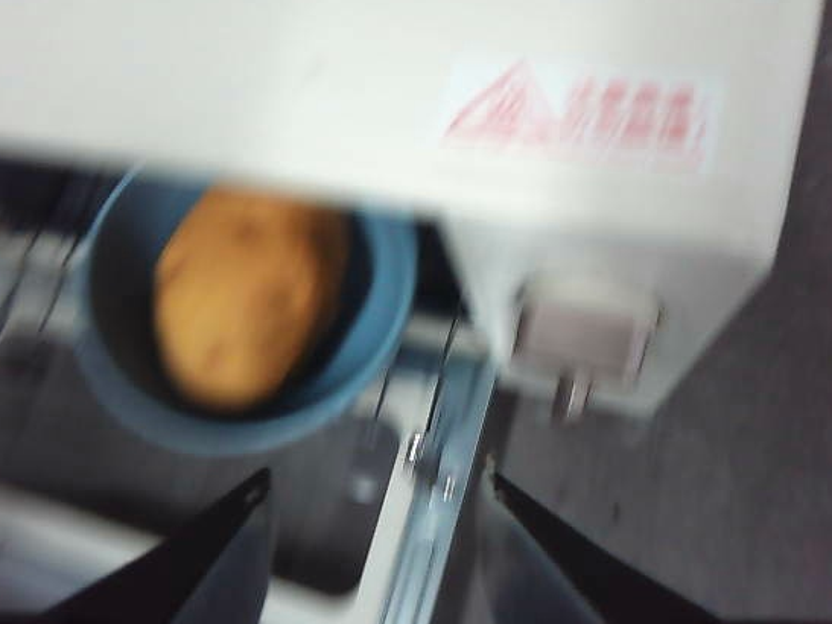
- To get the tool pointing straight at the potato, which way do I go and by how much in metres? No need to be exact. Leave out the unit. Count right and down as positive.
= (-0.04, -0.02)
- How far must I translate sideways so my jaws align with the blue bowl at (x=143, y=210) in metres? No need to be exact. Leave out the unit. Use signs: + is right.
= -0.09
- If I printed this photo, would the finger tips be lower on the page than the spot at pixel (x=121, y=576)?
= no
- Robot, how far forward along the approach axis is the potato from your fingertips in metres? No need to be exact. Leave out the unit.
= 0.10
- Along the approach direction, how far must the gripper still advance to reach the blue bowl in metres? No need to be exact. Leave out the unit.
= 0.14
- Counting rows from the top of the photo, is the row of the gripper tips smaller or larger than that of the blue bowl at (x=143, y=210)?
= larger
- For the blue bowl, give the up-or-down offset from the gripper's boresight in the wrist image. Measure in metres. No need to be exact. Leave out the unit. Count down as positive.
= -0.03
